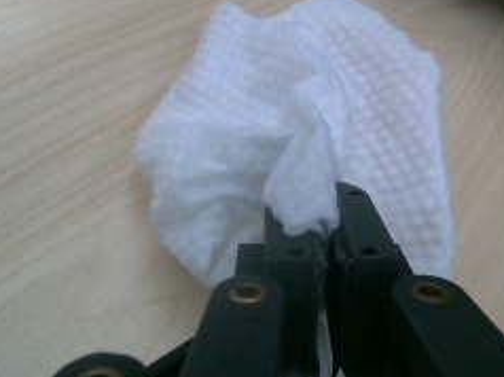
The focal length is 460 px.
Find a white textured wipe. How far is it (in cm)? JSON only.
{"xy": [297, 109], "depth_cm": 11.3}
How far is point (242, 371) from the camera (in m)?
0.054
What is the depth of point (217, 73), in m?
0.138
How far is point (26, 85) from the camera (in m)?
0.137
